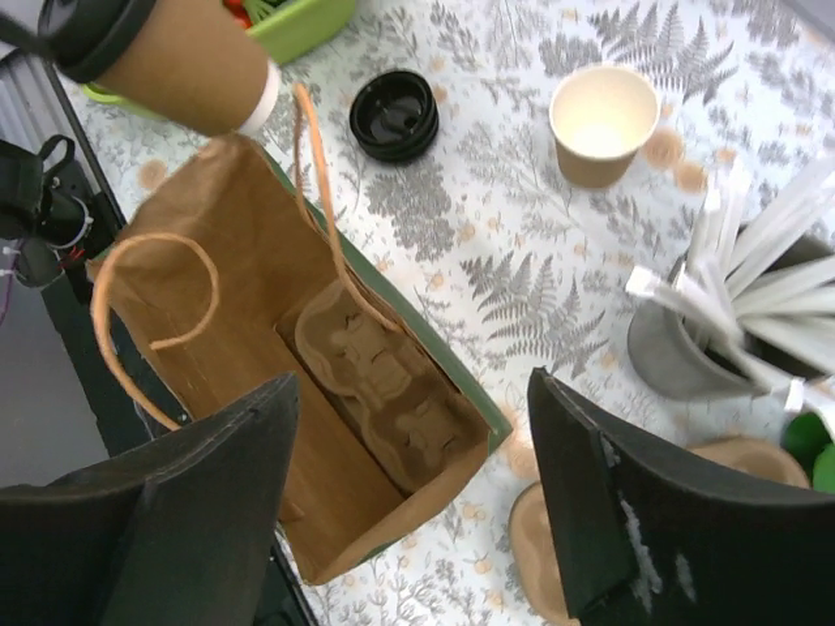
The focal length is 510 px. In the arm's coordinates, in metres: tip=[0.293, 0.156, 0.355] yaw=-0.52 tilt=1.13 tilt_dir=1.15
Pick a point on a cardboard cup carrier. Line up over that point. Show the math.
Cardboard cup carrier: pixel (377, 378)
Spot straight below the gripper: (492, 428)
Gap right in the picture ≈ -0.098 m
Gap up in the picture ≈ 0.043 m
Picture right, in the arm's axes = (cos(yaw), sin(yaw)) = (cos(-0.52), sin(-0.52)) = (0.868, -0.497)
Picture up, in the arm's axes = (-sin(yaw), cos(yaw)) = (0.497, 0.868)
Move = gap right * picture right + gap up * picture up = -0.098 * (0.868, -0.497) + 0.043 * (0.497, 0.868) = (-0.064, 0.086) m
Target = tip + move = (0.293, 0.156) + (-0.064, 0.086) = (0.229, 0.242) m
Length of the move = sqrt((-0.064)^2 + 0.086^2) = 0.107 m
Already lined up (within 0.02 m)? 0.107 >= 0.02, so no
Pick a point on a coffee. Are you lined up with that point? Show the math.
Coffee: pixel (176, 55)
Spot straight below the gripper: (492, 428)
Gap right in the picture ≈ -0.132 m
Gap up in the picture ≈ 0.174 m
Picture right, in the arm's axes = (cos(yaw), sin(yaw)) = (cos(-0.52), sin(-0.52)) = (0.868, -0.497)
Picture up, in the arm's axes = (-sin(yaw), cos(yaw)) = (0.497, 0.868)
Move = gap right * picture right + gap up * picture up = -0.132 * (0.868, -0.497) + 0.174 * (0.497, 0.868) = (-0.028, 0.217) m
Target = tip + move = (0.293, 0.156) + (-0.028, 0.217) = (0.265, 0.373) m
Length of the move = sqrt((-0.028)^2 + 0.217^2) = 0.219 m
Lined up (within 0.02 m)? 0.219 >= 0.02, so no
